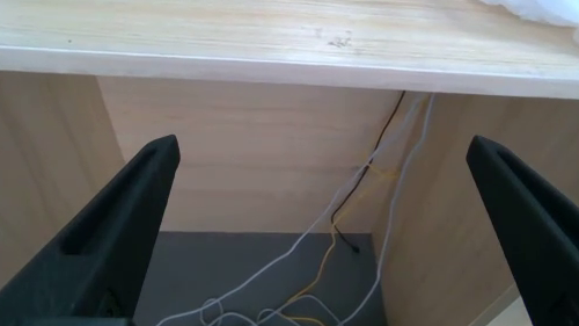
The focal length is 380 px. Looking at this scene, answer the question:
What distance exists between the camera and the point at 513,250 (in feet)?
0.349

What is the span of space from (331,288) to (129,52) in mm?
996

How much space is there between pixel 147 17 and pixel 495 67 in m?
0.276

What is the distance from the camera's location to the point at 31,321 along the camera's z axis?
6.6 centimetres

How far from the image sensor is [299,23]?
31.3cm

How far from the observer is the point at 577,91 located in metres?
0.310

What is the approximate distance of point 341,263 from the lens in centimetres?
117.2

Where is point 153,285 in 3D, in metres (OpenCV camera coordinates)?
(-0.392, 0.353, 1.103)

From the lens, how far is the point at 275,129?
3.026 feet

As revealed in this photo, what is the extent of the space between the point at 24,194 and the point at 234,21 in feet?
1.548

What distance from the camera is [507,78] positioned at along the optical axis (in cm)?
29.6

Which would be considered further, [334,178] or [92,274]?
[334,178]

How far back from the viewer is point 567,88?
0.307m

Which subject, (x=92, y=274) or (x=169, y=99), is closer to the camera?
(x=92, y=274)

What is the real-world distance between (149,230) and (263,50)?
0.203 metres

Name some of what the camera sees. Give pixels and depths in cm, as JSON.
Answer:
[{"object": "counter", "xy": [160, 16], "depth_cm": 30.2}]

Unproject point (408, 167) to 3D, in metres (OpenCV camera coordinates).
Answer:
(0.294, 0.012, 0.952)
